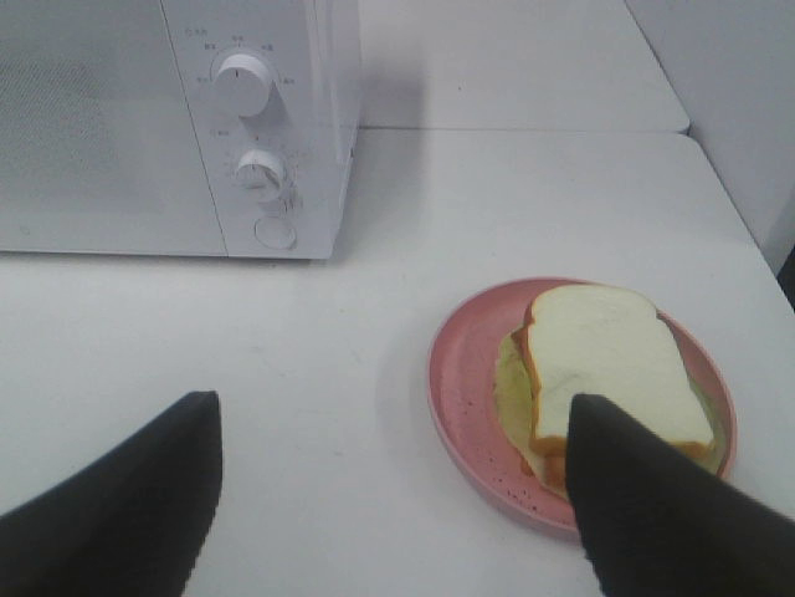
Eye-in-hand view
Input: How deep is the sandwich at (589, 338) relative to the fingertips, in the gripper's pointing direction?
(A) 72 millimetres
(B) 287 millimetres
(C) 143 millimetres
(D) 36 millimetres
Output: (B)
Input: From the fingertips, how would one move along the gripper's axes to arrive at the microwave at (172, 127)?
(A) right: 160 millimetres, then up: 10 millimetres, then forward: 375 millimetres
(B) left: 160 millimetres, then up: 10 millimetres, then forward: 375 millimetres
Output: (B)
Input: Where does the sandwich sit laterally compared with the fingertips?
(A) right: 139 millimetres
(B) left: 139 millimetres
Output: (A)
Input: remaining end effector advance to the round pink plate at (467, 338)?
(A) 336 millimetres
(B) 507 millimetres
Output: (A)
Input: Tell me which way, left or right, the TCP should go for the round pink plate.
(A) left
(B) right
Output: (B)
